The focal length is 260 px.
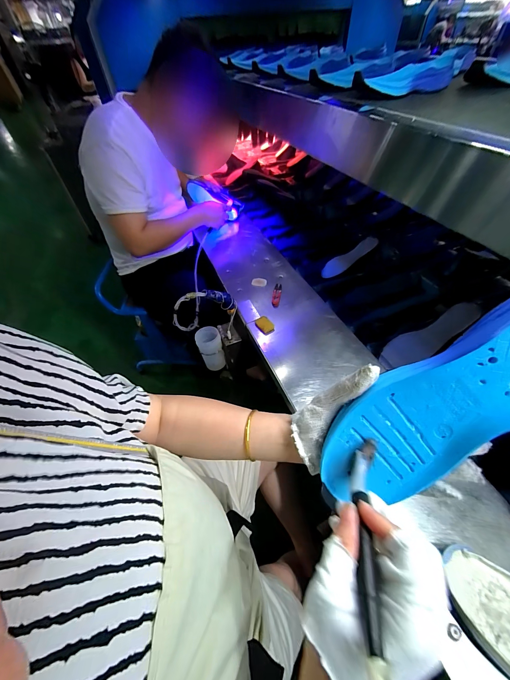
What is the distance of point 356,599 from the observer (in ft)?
0.564

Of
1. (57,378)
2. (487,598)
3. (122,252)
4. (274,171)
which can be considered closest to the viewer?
(57,378)

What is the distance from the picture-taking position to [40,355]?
21.2 cm

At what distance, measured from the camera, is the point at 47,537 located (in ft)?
0.401

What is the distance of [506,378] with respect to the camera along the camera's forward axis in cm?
21.7

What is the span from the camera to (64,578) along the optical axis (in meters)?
0.118

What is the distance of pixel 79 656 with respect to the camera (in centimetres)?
10.8

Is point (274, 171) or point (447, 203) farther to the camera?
point (274, 171)

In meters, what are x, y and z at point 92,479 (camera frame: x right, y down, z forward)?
(-0.102, 0.087, 0.165)

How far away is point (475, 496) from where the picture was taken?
443 mm

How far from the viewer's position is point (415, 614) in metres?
0.154

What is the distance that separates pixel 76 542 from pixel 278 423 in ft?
0.715

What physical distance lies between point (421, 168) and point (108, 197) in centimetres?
80.1

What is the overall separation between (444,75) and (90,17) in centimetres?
135.0

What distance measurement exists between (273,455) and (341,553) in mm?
137

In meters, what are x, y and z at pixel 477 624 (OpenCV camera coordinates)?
(0.281, 0.360, 0.333)

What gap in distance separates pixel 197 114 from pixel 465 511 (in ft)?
4.086

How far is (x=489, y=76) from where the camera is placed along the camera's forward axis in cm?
56.4

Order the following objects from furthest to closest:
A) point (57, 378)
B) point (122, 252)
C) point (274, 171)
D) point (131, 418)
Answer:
point (274, 171), point (122, 252), point (131, 418), point (57, 378)

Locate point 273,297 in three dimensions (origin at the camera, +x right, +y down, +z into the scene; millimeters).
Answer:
(56, -127, 783)

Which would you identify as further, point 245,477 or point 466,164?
point 245,477

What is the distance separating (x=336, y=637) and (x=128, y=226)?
957 millimetres

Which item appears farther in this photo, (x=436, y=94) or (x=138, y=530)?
(x=436, y=94)
